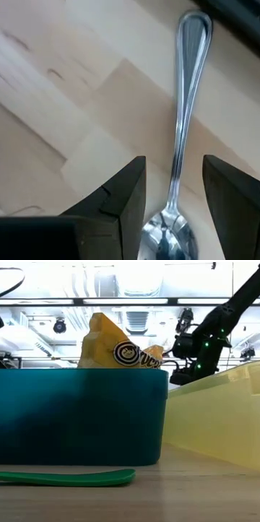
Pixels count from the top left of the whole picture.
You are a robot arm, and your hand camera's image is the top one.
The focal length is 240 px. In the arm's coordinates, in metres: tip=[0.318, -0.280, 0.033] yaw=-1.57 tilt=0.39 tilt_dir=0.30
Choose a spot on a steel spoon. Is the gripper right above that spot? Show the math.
Steel spoon: at (181, 108)
Spot straight below the gripper: (181, 160)
Gap right in the picture ~ 0.000 m
Gap up in the picture ~ 0.032 m
Picture right, in the arm's axes = (cos(yaw), sin(yaw)) = (cos(-1.57), sin(-1.57)) = (0.001, -1.000)
Picture up, in the arm's axes = (-sin(yaw), cos(yaw)) = (1.000, 0.001)
Move = gap right * picture right + gap up * picture up = 0.000 * (0.001, -1.000) + 0.032 * (1.000, 0.001) = (0.032, 0.000) m
Target = tip + move = (0.318, -0.280) + (0.032, 0.000) = (0.350, -0.280) m
Length of the move = sqrt(0.032**2 + 0.000**2) = 0.032 m
Lined up (within 0.02 m)? 0.032 >= 0.02, so no
